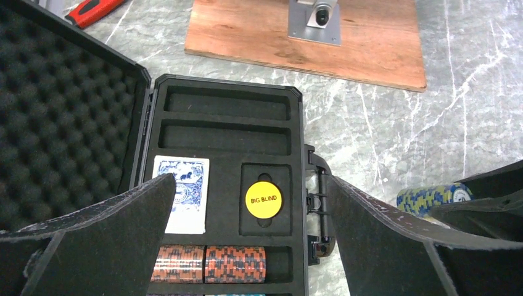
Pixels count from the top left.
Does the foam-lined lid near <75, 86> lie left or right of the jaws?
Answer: left
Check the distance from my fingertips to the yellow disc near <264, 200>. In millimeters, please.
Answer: 205
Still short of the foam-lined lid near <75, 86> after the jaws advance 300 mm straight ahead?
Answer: No.
